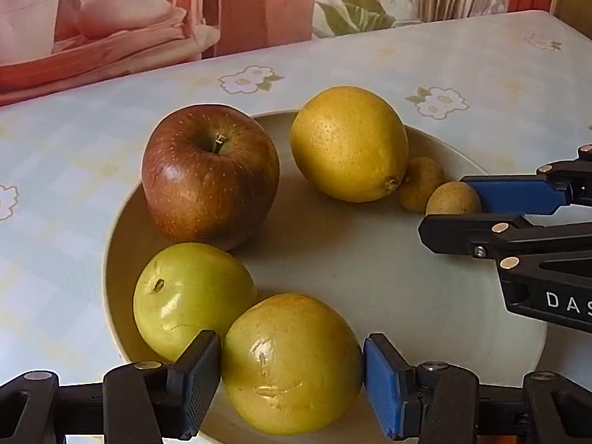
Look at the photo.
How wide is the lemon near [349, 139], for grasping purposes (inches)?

2.2 inches

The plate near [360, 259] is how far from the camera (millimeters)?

236 millimeters

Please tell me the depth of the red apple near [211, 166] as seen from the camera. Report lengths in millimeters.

200 millimeters

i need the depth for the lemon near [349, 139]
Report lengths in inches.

8.9 inches

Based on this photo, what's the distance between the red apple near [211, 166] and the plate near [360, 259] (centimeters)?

8.4 centimeters

